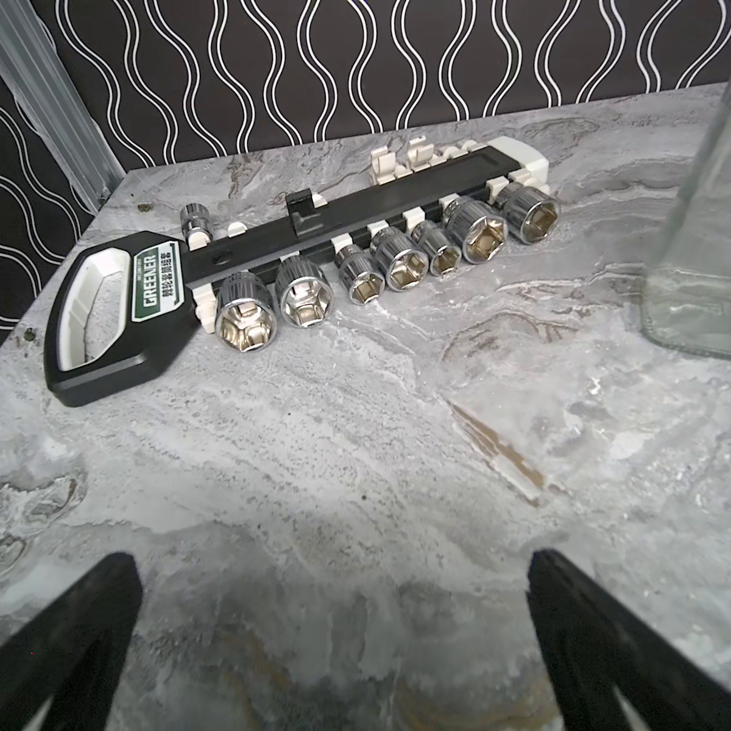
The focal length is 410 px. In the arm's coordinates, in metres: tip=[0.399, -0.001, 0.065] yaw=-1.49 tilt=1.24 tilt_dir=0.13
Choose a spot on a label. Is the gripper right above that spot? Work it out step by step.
Label: pixel (156, 298)
Going straight down, the gripper lands at: (364, 632)
Error right in the image ~ -0.111 m
Error up in the image ~ 0.154 m
Image right, in the arm's axes = (cos(yaw), sin(yaw)) = (cos(-1.49), sin(-1.49)) = (0.081, -0.997)
Image up, in the arm's axes = (-sin(yaw), cos(yaw)) = (0.997, 0.081)
Move = error right * image right + error up * image up = -0.111 * (0.081, -0.997) + 0.154 * (0.997, 0.081) = (0.145, 0.123) m
Goal = tip + move = (0.399, -0.001) + (0.145, 0.123) = (0.544, 0.122) m
Length of the move = sqrt(0.145**2 + 0.123**2) = 0.190 m
Lined up (within 0.02 m)? 0.190 >= 0.02, so no
